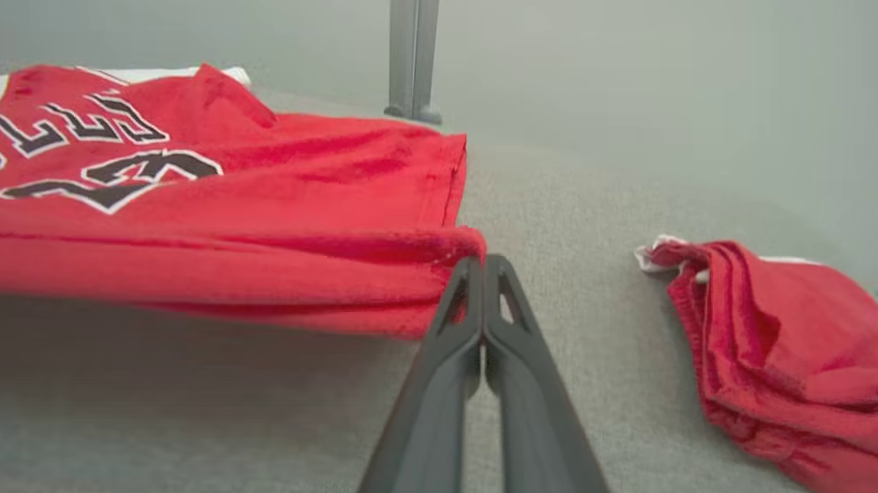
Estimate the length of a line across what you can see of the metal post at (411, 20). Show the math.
Physical span ≈ 7.5 cm
Endpoints: (390, 20), (437, 21)
Apparent span = √((437 - 390)² + (21 - 20)²) = 47 px
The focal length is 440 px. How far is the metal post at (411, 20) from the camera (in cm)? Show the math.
Distance = focal length × physical span / apparent span = 440 × 7.5 / 47 = 70.2 cm
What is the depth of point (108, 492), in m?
0.154
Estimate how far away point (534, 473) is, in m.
0.058
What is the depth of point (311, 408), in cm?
18.6
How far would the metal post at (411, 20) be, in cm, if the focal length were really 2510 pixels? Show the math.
Distance = focal length × physical span / apparent span = 2510 × 7.5 / 47 = 400.5 cm
